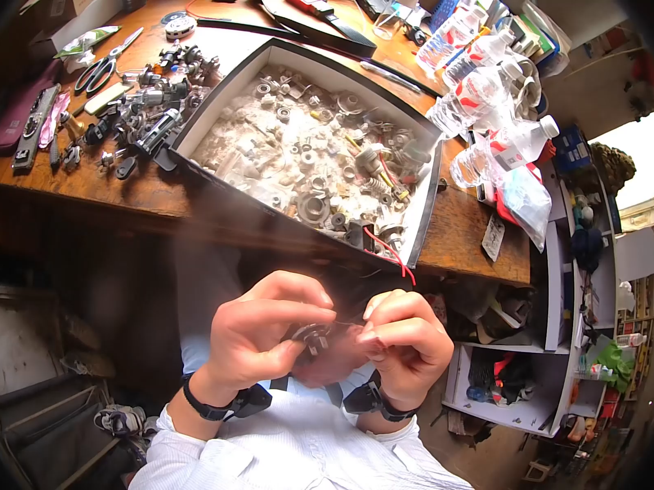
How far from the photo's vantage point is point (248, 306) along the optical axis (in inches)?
6.92

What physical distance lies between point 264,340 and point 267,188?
0.569 feet

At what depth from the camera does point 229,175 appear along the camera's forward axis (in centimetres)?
27.9

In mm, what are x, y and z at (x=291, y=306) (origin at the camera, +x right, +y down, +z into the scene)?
(-24, 42, 168)

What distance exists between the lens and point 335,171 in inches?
13.16

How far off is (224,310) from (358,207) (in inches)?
8.78

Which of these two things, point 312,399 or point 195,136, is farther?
point 312,399

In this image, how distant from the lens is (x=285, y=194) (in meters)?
0.30

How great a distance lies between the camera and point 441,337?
0.17m

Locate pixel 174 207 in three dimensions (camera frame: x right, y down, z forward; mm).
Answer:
(-184, -45, 263)

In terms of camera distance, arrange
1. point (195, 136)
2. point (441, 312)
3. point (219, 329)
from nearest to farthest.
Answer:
1. point (219, 329)
2. point (195, 136)
3. point (441, 312)

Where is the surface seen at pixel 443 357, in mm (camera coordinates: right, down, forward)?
(93, 89, 171)

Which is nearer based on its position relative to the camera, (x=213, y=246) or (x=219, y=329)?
(x=219, y=329)

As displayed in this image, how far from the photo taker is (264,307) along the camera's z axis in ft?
0.56

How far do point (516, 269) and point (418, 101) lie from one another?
0.43 meters

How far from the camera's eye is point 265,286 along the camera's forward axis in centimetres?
19.9

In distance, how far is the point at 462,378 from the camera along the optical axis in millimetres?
1233

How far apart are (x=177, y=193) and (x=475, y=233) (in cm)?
49.0

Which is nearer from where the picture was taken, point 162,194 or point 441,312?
point 162,194

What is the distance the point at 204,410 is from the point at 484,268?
50.8 centimetres

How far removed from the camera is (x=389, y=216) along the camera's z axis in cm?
33.4

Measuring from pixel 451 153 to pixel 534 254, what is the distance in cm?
107.7

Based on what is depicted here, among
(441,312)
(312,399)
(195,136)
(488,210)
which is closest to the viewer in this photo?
(195,136)
